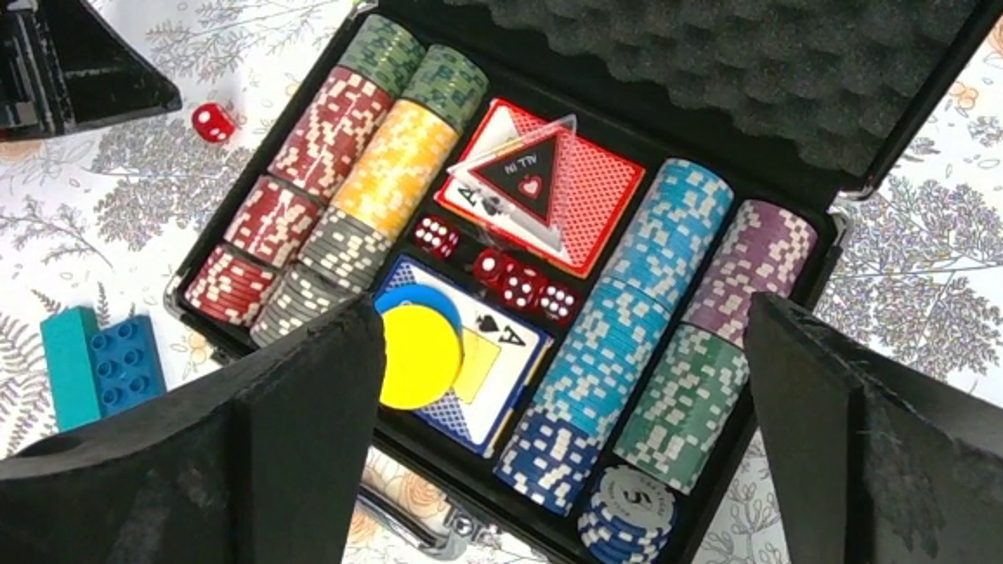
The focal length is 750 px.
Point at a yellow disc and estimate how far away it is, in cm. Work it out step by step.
Location: (424, 351)
Endpoints: (420, 407), (422, 306)
Span in pixels = sqrt((422 - 420)**2 + (407 - 306)**2) = 101 px
Real span ~ 4.8 cm
Depth = focal length * real span / span in pixels = 750 * 4.8 / 101 = 35.6 cm
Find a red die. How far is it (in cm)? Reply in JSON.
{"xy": [210, 120], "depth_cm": 44.4}
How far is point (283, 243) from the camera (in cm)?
38.7
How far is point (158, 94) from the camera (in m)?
0.36
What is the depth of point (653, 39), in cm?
35.1
